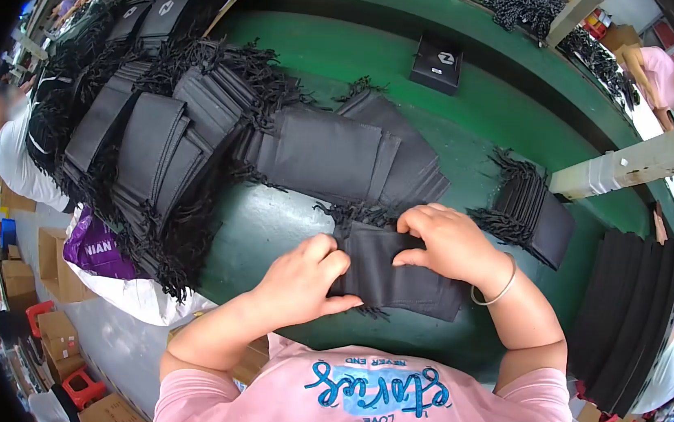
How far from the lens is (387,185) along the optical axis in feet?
1.127

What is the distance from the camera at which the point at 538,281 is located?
326 millimetres

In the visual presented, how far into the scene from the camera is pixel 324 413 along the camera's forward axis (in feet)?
0.590

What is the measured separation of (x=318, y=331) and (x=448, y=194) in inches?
10.90

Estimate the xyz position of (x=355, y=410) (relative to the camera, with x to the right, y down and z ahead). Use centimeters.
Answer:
(1.5, 20.7, 19.8)

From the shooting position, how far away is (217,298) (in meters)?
0.351

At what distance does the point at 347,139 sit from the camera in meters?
0.315

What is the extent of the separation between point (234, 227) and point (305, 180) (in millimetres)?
135

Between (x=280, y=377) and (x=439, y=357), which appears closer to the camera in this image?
(x=280, y=377)

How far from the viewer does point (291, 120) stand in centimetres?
30.8

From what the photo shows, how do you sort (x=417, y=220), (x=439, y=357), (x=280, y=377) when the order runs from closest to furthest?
1. (x=280, y=377)
2. (x=417, y=220)
3. (x=439, y=357)

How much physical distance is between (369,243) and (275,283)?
12.6cm

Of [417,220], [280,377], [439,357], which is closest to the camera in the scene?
[280,377]

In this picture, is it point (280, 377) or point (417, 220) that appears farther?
point (417, 220)

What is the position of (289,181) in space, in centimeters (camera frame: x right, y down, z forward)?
(-6.2, -3.8, 32.1)

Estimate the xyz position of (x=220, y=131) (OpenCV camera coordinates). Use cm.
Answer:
(-14.5, -9.7, 27.4)

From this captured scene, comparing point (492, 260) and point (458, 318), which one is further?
point (458, 318)

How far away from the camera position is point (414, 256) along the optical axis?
0.297 meters

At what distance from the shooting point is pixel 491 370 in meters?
0.299

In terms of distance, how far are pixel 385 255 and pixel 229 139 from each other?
9.85 inches

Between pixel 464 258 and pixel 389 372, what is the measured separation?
15.8 centimetres

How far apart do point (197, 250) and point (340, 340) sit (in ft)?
0.827

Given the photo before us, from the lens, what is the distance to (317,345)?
1.101ft
